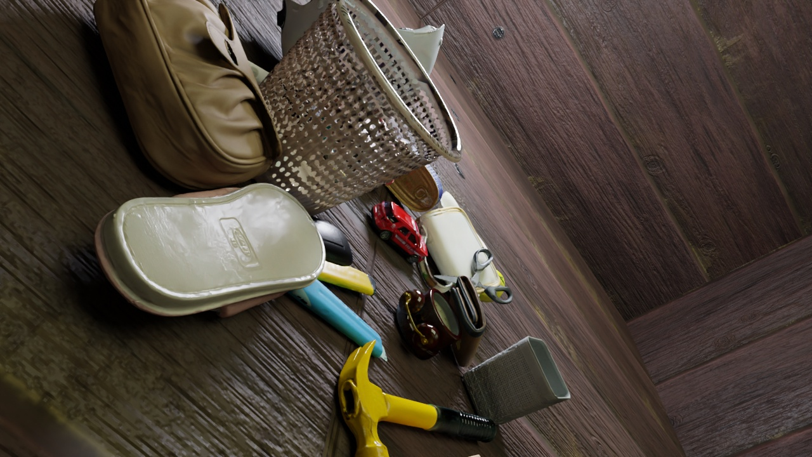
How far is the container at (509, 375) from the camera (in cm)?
82.2
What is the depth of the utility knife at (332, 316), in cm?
61.4
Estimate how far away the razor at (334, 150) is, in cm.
82.4
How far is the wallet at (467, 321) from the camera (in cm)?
82.0
